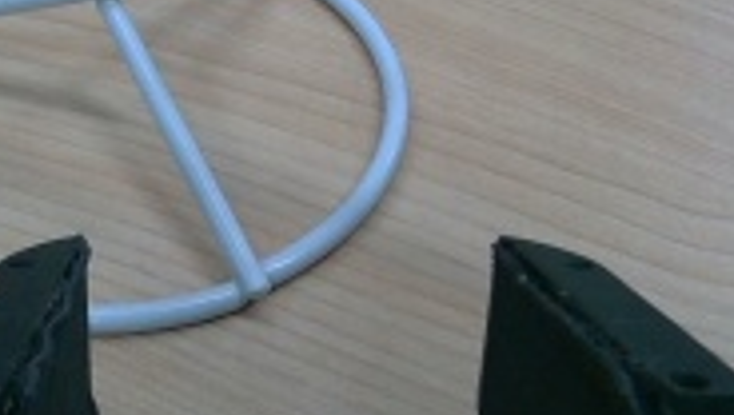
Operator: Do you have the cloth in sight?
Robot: no
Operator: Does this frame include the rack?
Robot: yes
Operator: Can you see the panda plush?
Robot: no
